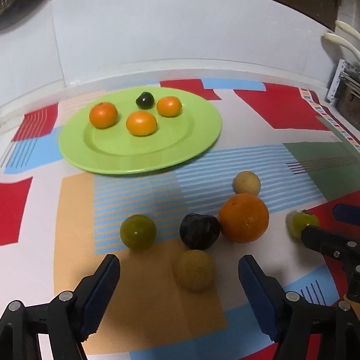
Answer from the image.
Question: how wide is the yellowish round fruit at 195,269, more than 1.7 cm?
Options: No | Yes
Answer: Yes

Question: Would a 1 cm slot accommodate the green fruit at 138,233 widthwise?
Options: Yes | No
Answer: No

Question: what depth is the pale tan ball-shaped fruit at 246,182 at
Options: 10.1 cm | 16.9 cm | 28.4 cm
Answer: 16.9 cm

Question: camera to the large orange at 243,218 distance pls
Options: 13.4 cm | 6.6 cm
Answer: 13.4 cm

